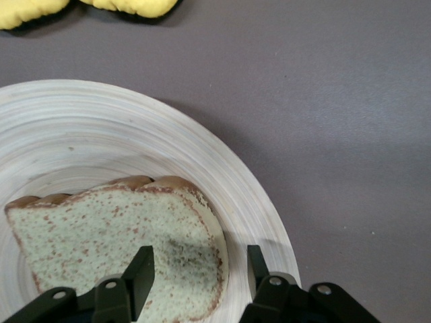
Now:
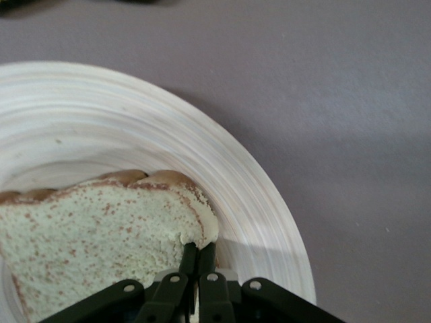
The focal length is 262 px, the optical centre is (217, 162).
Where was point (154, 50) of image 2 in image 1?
[158, 66]
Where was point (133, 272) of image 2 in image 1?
hidden
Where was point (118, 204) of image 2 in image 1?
[126, 206]
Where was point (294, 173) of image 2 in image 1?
[286, 179]
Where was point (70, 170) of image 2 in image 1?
[81, 174]
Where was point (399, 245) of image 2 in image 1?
[384, 248]
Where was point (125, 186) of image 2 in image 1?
[133, 190]
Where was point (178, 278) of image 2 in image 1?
on the gripper
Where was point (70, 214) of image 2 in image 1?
[83, 217]
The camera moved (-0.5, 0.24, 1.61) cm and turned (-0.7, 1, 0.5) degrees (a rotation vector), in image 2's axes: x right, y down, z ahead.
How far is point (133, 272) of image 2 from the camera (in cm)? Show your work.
In image 1: hidden, so can't triangulate
Depth by eye: about 15.9 cm
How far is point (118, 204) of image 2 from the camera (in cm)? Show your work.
In image 1: (126, 206)
Lens distortion: small
Corrected for the turn = (126, 206) rotated by (0.7, -1, -0.5) degrees = (121, 204)
Parallax in x = 121 - 118 = 3 px, too small to triangulate
Depth by eye: about 15.0 cm
